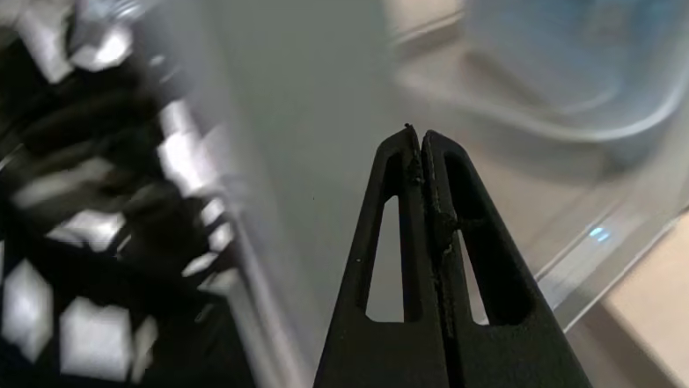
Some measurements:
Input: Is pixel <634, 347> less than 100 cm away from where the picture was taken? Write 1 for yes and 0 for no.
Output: 1
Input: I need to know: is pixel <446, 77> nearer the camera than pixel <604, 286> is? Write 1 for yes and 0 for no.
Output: 0
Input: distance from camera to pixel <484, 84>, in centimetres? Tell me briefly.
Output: Looks like 71.9 cm.
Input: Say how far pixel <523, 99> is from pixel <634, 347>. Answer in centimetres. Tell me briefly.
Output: Around 30.8 cm.
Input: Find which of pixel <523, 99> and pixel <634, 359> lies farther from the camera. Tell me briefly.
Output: That would be pixel <523, 99>.
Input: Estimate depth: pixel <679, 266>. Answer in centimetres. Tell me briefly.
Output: It's roughly 52.3 cm from the lens.
